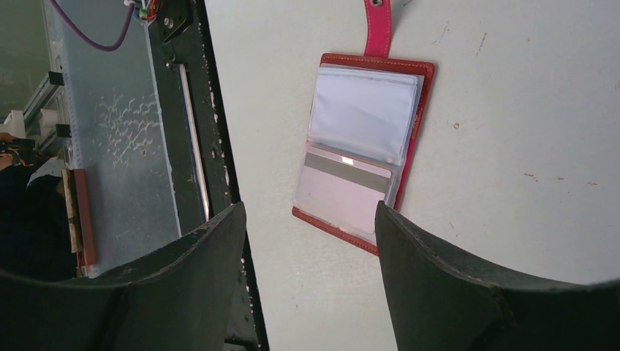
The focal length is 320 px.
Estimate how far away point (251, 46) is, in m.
0.351
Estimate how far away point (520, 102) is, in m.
0.206
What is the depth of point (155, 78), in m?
0.467
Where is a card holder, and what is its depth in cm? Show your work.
Location: (360, 144)
Endpoints: (337, 236), (379, 58)
Size in pixels = sqrt((379 - 337)**2 + (236 - 58)**2) = 183 px
Actual size ~ 15.8 cm
Distance = focal length * actual size / size in pixels = 320 * 15.8 / 183 = 27.6 cm
